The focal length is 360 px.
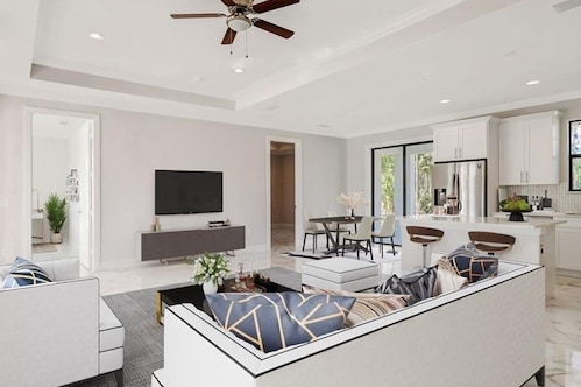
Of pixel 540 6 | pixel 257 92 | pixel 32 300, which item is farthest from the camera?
pixel 257 92

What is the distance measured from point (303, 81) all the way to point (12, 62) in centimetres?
327

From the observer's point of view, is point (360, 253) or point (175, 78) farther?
point (360, 253)

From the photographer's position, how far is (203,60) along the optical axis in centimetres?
439

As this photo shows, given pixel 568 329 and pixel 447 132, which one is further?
pixel 447 132

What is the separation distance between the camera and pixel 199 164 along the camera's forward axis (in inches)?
259

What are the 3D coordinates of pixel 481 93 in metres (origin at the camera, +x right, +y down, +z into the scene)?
(2.78, -1.45, 5.58)

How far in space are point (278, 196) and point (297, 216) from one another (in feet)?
15.3

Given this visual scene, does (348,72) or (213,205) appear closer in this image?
(348,72)

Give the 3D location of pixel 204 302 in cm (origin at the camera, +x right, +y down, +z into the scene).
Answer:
(-69, 87, 284)

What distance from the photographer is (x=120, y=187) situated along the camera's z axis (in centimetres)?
568

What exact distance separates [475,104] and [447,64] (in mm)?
2268

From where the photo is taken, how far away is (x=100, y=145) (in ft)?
18.0

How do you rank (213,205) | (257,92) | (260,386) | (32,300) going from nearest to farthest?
(260,386)
(32,300)
(257,92)
(213,205)

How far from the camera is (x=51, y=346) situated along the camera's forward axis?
186cm

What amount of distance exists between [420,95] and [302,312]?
16.7 ft

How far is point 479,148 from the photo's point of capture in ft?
20.5

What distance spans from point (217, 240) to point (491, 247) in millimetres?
4169

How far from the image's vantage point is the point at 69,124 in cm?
662

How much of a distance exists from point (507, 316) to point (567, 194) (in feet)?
16.4

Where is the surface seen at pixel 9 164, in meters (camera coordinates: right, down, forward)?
(-3.80, -0.38, 4.76)

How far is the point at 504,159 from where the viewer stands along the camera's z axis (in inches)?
246

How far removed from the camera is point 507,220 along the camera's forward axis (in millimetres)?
4523
